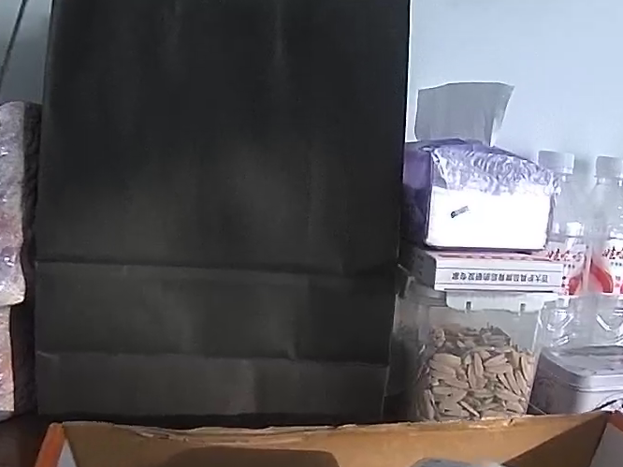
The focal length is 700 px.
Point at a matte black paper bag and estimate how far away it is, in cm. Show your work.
Pixel: (221, 178)
Opposite edges: (42, 141), (402, 156)
Size in pixels = √((402 − 42)² + (156 − 141)²) = 360 px
Real size ≈ 24.7 cm
Distance from the camera = focal length × real size ÷ size in pixels = 700 × 24.7 ÷ 360 = 48.0 cm
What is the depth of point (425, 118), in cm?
54.6
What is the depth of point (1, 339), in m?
0.50
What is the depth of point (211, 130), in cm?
46.7
